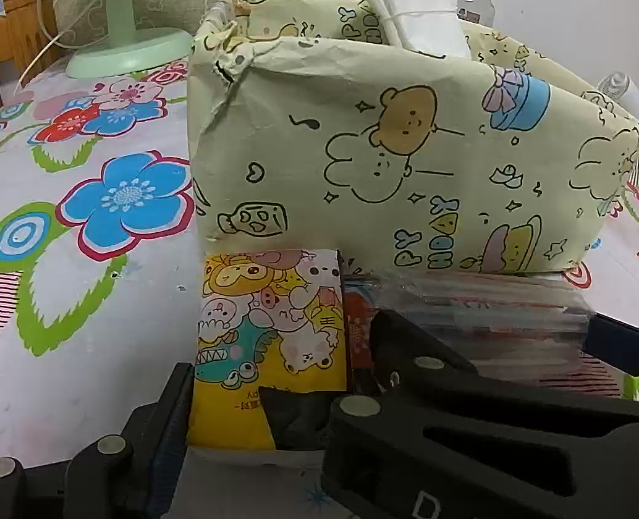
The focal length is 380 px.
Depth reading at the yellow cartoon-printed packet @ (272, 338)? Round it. Estimated at 0.11 m.
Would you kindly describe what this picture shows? Black gripper jaws reach towards a small cartoon-printed packet on a flower-patterned tablecloth, with a larger pale yellow doodle-covered bag and a clear plastic-wrapped item beside it.
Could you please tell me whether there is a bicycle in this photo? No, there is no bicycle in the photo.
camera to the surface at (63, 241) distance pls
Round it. 0.16 m.
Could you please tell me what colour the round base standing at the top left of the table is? The round base is pale mint green.
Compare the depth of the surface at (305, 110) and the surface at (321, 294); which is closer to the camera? The surface at (305, 110) is the nearer one.
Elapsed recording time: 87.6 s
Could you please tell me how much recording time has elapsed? 87.6 seconds.
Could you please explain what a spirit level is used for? A spirit level is used to check whether a surface is perfectly horizontal or vertical.
